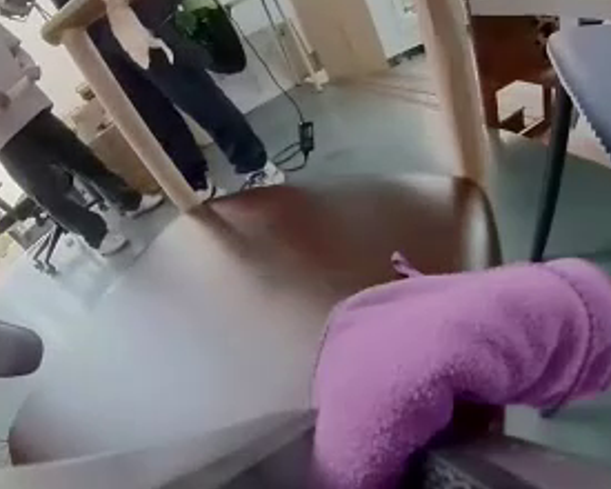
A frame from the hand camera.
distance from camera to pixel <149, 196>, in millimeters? approximately 1934 mm
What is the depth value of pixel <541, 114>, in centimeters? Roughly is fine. approximately 112 cm
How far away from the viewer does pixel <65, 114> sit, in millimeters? approximately 2395 mm
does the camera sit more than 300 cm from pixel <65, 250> no
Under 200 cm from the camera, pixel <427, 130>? yes
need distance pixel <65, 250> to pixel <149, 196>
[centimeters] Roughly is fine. approximately 83 cm
